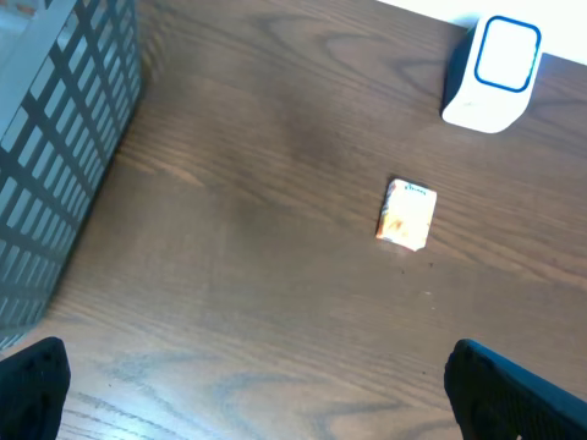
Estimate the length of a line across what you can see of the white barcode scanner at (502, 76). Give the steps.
Actual span ≈ 10.2 cm
Endpoints: (450, 62), (532, 85)
Span in the image = sqrt((532 - 450)^2 + (85 - 62)^2) = 85 px
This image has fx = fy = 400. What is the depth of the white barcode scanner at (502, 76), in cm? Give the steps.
Depth = focal length * actual span / span in the image = 400 * 10.2 / 85 = 48.0 cm
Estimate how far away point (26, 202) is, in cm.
26.9
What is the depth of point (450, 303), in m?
0.47
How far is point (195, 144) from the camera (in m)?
0.49
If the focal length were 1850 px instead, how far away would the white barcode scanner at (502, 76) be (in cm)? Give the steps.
Depth = focal length * actual span / span in the image = 1850 * 10.2 / 85 = 222.0 cm
